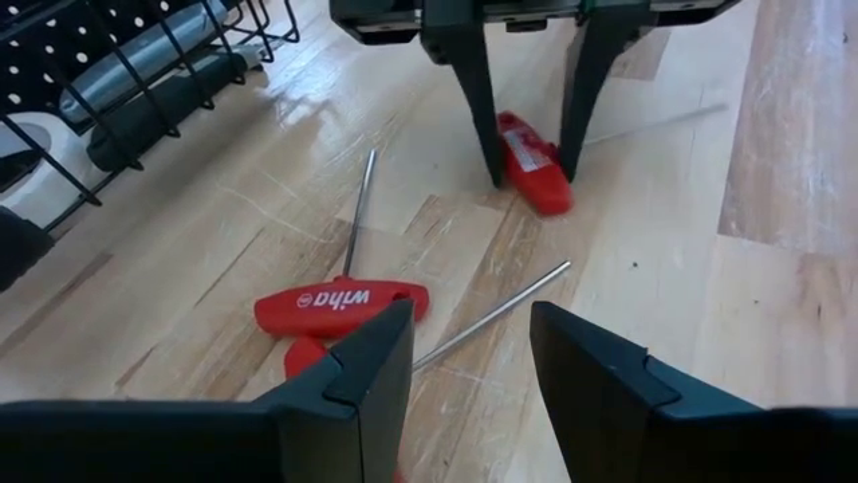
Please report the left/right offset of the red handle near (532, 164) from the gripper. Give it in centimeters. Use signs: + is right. +4
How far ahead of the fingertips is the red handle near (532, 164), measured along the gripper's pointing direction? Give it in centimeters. 12
